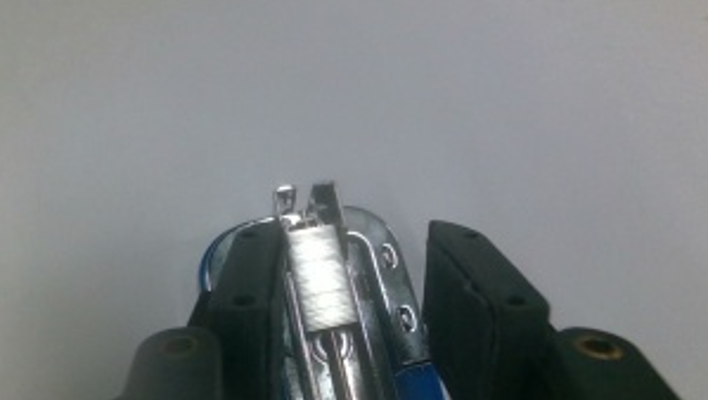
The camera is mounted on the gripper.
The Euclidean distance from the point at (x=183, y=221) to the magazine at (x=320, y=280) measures 6.6 centimetres.
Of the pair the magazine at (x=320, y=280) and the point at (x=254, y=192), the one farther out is the point at (x=254, y=192).
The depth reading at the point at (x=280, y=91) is 17.9 centimetres.
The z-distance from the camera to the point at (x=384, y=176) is 17.0 centimetres.
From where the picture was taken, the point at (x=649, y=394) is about 6.1 centimetres away.
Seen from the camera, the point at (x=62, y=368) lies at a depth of 12.9 centimetres.
